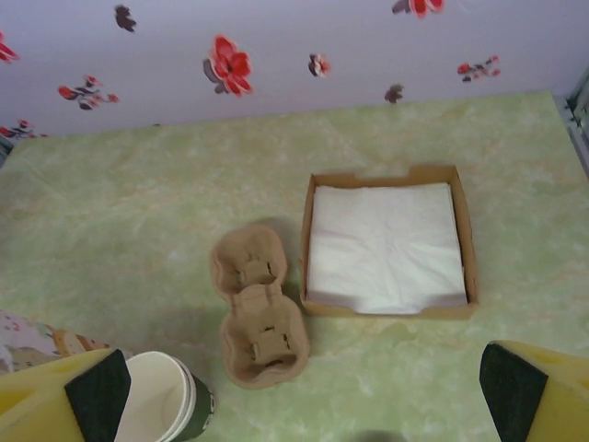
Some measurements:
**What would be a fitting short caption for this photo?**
Takeaway supplies on a green tabletop

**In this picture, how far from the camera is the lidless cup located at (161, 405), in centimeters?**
I'd estimate 43.2 centimeters.

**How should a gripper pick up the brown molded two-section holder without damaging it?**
Grip it gently by an edge or its narrow middle so the molded material doesn't get crushed.

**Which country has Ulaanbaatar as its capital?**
Ulaanbaatar is the capital of Mongolia.

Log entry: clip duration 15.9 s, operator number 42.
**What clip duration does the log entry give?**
15.9 s

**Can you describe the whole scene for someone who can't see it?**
A green marbled surface holds a brown two-section cup holder, a shallow cardboard box of white napkins and some nested paper cups. Behind it is a pale backdrop with red flowers and dark leaves. Yellow and black gripper fingers show at the lower corners.

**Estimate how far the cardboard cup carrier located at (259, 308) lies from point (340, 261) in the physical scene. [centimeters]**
That's roughly 12.9 centimeters.

